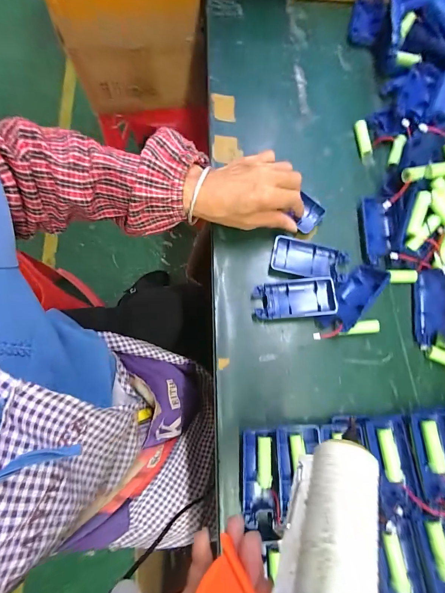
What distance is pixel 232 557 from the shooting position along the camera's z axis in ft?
0.559

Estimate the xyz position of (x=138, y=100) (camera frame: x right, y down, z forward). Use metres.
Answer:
(-0.192, -0.453, 0.743)

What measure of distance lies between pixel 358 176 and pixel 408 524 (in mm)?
418

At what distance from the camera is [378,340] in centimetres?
34.4

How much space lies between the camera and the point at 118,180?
1.060ft

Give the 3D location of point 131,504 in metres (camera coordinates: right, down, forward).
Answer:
(-0.137, 0.315, 0.420)

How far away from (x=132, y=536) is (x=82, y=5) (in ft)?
2.928

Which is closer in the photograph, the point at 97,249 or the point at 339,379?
the point at 339,379

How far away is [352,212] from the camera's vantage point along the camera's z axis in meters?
0.401

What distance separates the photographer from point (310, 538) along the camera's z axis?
0.471ft

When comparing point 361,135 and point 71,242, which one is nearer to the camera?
point 361,135

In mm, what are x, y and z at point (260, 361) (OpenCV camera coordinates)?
(47, 80, 340)

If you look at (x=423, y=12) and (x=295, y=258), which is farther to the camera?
(x=423, y=12)

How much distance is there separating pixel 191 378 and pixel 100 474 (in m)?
0.267

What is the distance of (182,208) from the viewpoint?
1.086ft

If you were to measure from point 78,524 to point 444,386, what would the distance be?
473mm

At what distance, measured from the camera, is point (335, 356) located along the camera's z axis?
34.1 cm

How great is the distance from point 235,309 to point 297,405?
0.134m

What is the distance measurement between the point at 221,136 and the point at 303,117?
0.405ft

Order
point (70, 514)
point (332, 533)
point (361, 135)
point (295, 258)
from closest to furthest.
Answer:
point (332, 533), point (70, 514), point (295, 258), point (361, 135)

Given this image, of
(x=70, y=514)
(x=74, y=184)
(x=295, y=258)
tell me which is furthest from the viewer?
(x=295, y=258)

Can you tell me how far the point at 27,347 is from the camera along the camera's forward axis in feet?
0.904

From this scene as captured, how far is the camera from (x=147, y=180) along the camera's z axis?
31.0cm
